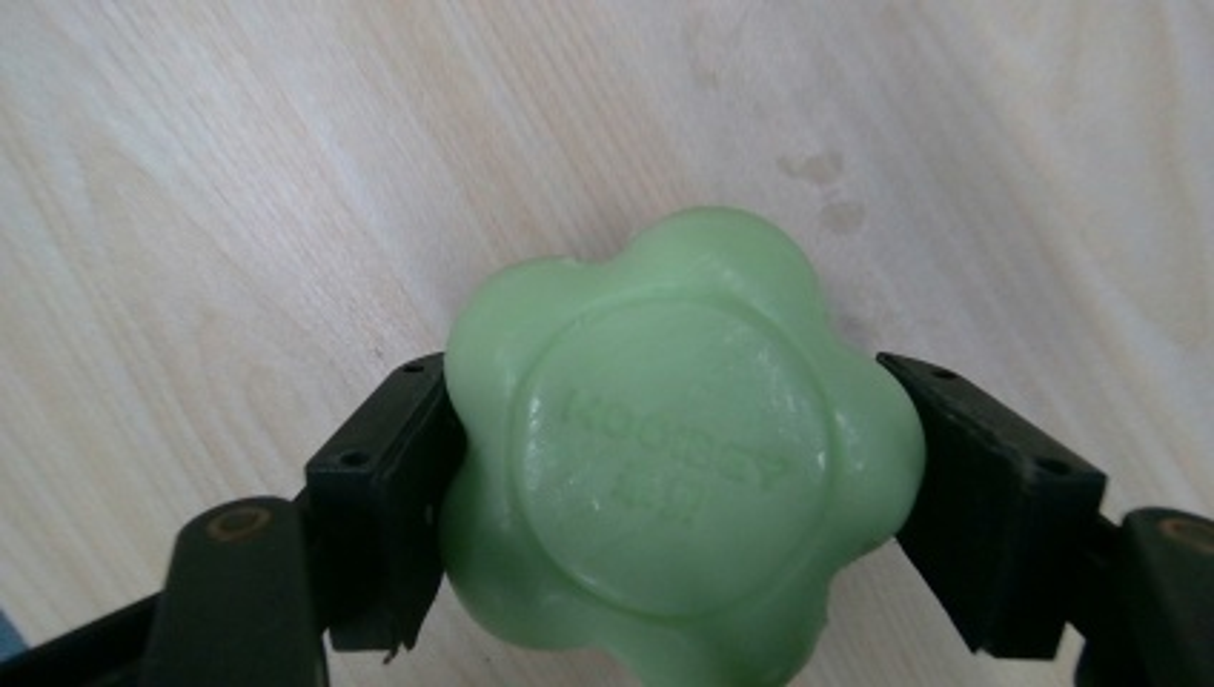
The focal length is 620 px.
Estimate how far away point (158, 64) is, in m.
0.113
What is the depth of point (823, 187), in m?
0.119
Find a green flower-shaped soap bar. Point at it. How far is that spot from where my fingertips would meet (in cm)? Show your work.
Where the fingertips would meet: at (654, 391), depth ≈ 11.2 cm
Green flower-shaped soap bar: at (694, 465), depth ≈ 7.0 cm
Forward = object depth - fingertip depth = 7.0 - 11.2 = -4.2 cm
Right of the fingertips ≈ 0.1 cm
Down from the fingertips ≈ 0.5 cm
Straight-line distance = √(forward² + right² + down²) = √((-4.2)² + 0.1² + 0.5²) = 4.2 cm
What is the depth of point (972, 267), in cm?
12.1
